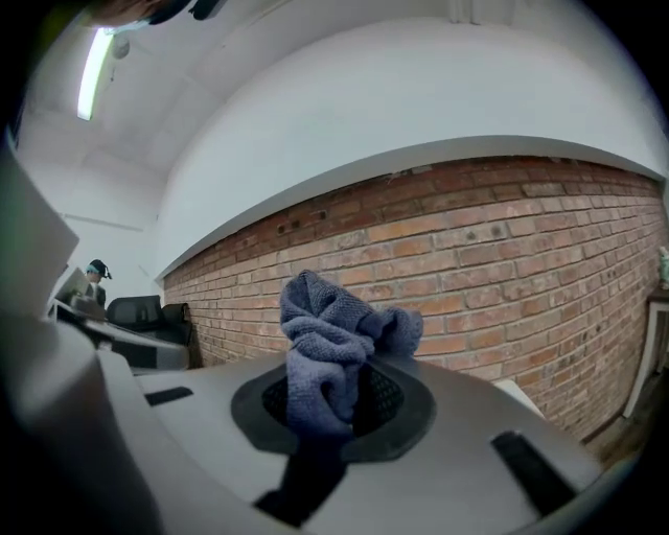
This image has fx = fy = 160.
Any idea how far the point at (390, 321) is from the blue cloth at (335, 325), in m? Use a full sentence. From the point at (390, 321) to the blue cloth at (335, 325) it is 0.037 meters.
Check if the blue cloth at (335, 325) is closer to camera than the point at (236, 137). Yes
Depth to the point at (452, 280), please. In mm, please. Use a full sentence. In camera coordinates, the point at (452, 280) has a depth of 380 millimeters.
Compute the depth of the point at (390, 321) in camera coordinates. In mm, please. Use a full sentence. From where the picture was taken, the point at (390, 321) is about 93 millimeters away.
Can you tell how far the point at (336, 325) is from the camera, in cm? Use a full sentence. Along the camera's viewing axis, the point at (336, 325) is 8.0 centimeters out.
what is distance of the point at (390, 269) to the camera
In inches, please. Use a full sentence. The distance between the lens and the point at (390, 269) is 17.8 inches.
